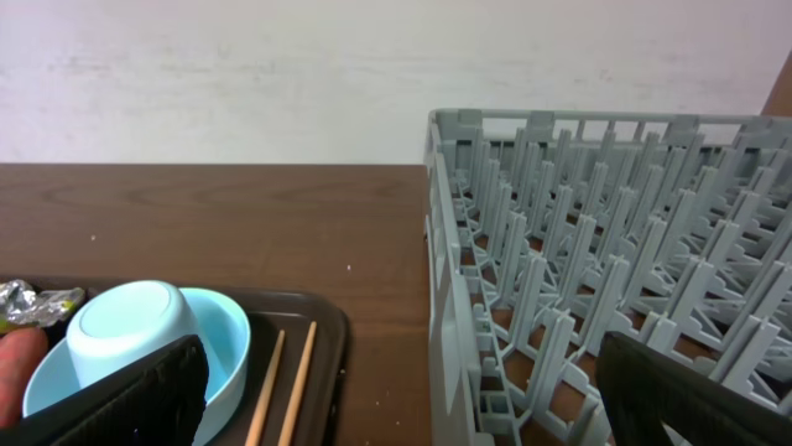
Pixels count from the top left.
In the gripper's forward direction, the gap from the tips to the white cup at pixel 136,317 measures 10.0 centimetres.
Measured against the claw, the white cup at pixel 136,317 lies left.
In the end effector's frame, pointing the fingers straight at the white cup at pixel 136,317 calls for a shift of 13.8 centimetres left and 6.5 centimetres down.
